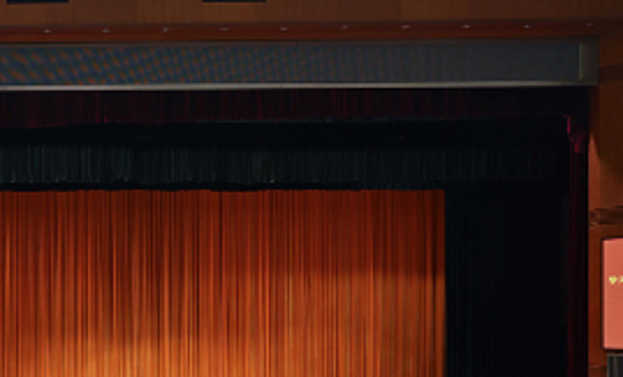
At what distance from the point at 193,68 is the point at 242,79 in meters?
0.54

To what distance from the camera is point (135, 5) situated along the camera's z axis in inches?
437

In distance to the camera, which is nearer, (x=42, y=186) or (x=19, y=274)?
(x=42, y=186)

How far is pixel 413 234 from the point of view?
16811 millimetres

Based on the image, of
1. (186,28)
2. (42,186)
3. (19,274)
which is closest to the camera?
(186,28)

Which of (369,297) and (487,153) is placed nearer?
(487,153)

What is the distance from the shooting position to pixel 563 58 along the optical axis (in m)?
12.3

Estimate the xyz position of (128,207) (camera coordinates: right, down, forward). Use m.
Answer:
(-2.86, 0.28, 16.89)

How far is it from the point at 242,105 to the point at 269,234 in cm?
478

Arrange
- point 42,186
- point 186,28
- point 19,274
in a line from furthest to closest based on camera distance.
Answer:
point 19,274, point 42,186, point 186,28

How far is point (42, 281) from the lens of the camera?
1657 centimetres

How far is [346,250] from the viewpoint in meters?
16.8

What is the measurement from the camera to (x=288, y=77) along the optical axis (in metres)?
11.9

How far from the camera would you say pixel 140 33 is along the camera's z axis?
453 inches

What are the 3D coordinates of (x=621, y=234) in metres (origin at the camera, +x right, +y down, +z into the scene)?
(3.18, 0.50, 11.90)

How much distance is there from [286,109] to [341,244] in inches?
188

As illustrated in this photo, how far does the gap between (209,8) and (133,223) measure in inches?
252

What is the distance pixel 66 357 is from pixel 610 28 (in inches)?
362

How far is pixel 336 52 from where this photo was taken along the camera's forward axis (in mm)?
12003

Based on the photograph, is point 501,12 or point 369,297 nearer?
point 501,12

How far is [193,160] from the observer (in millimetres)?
13424

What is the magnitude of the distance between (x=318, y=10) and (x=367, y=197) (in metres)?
5.86

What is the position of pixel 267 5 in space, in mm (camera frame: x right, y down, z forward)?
(-461, -1853, 11229)
